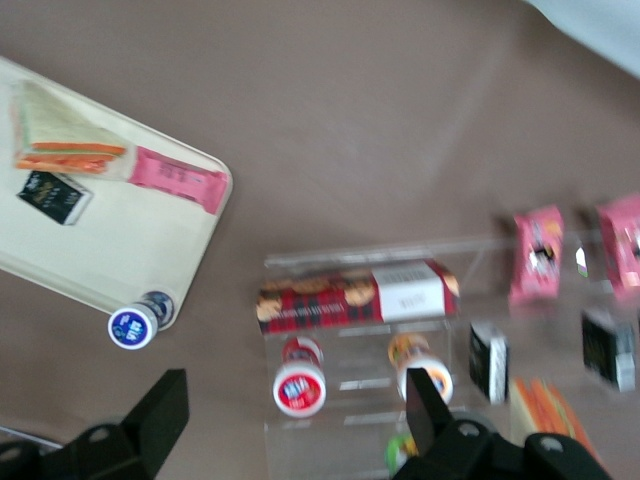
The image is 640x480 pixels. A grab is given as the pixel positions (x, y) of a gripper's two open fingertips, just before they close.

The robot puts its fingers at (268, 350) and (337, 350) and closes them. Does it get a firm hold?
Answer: No

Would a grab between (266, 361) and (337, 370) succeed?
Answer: Yes

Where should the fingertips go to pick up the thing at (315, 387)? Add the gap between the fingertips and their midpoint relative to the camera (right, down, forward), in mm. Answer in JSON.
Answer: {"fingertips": [[266, 376], [334, 381]], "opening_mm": 75, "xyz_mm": [-26, 154, 427]}

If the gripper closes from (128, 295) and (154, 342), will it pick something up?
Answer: Yes

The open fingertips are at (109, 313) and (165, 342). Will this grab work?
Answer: Yes

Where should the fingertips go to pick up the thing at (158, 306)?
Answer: [[121, 297], [160, 341]]

